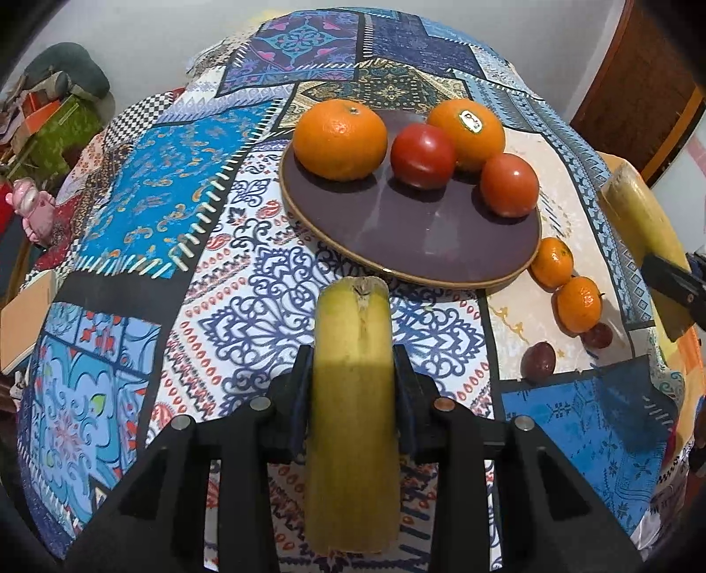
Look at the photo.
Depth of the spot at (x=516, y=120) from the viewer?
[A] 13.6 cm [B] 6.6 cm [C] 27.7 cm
C
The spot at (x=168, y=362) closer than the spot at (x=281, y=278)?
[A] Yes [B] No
A
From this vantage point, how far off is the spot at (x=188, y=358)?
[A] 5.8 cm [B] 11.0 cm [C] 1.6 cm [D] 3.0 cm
B
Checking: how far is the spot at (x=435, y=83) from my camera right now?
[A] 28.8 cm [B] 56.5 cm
A
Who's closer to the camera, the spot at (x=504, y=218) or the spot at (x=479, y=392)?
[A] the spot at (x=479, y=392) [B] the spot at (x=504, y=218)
A
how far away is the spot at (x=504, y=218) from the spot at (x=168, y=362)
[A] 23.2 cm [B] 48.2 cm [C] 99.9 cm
A
